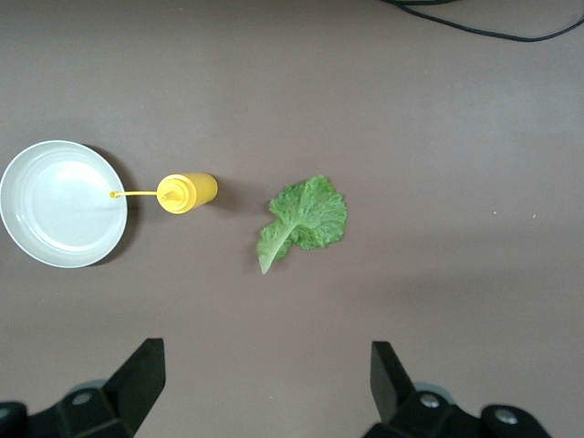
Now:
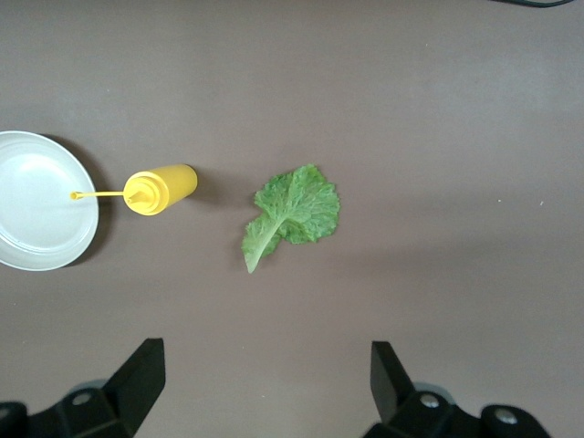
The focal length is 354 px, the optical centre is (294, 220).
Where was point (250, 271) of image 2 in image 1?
[263, 272]
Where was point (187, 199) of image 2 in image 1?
[207, 205]
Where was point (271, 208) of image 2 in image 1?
[284, 215]
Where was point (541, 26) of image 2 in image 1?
[528, 57]
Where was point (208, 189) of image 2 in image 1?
[227, 196]
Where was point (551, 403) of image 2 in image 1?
[551, 413]
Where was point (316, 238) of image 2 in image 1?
[324, 244]
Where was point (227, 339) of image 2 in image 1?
[239, 340]
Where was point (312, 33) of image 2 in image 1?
[324, 60]
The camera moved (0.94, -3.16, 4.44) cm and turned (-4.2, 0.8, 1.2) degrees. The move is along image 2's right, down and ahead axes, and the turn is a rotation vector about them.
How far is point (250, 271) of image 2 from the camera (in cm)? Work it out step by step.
Same point in image 1: (263, 272)
Lens distortion: small
Without the rotation = (263, 272) rotated by (4.2, -0.8, -1.2) degrees = (259, 246)
Parallax in y = 246 − 271 = -25 px
Pixels from centre = 246 − 220 = 26 px
Depth = (focal length × move down − pixels from centre × move ahead) / parallax = (354 × (-3.16) − 26 × 4.44) / (-25) = (-1118.64 − 115.44) / (-25) = -1234.08 / (-25) = 49.4 cm
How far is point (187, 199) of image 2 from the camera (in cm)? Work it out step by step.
Same point in image 1: (207, 205)
Lens distortion: small
Without the rotation = (207, 205) rotated by (4.2, -0.8, -1.2) degrees = (201, 181)
Parallax in y = 181 − 199 = -18 px
Pixels from centre = 181 − 220 = -39 px
Depth = (focal length × move down − pixels from centre × move ahead) / parallax = (354 × (-3.16) − (-39) × 4.44) / (-18) = (-1118.64 − (-173.16)) / (-18) = -945.48 / (-18) = 52.5 cm
